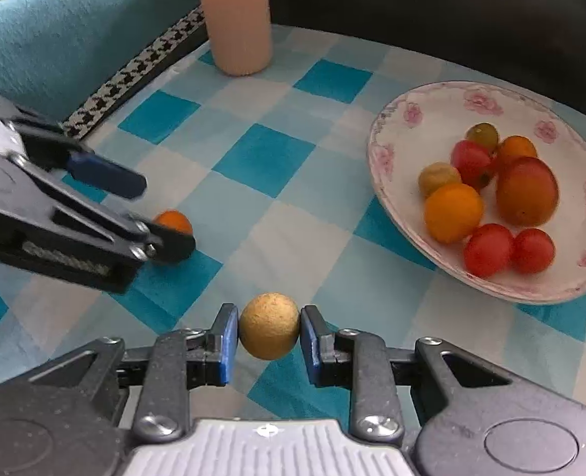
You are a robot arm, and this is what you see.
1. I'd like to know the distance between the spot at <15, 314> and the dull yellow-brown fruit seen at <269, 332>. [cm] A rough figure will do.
Just about 19 centimetres.
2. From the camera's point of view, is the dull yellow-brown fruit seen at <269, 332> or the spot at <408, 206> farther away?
It's the spot at <408, 206>.
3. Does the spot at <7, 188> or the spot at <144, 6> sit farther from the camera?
I'd go with the spot at <144, 6>.
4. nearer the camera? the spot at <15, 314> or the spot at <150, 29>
Going with the spot at <15, 314>.
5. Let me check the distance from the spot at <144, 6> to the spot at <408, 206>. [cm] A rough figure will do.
The distance is about 28 centimetres.
